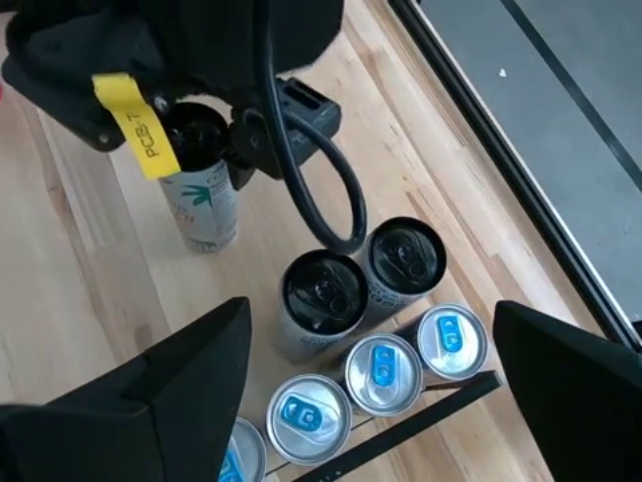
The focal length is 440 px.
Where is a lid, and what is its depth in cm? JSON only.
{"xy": [407, 247], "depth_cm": 29.2}
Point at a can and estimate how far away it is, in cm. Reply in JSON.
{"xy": [309, 415], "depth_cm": 26.2}
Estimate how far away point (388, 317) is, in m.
0.325
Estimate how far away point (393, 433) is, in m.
0.268
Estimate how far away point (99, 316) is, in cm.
42.2
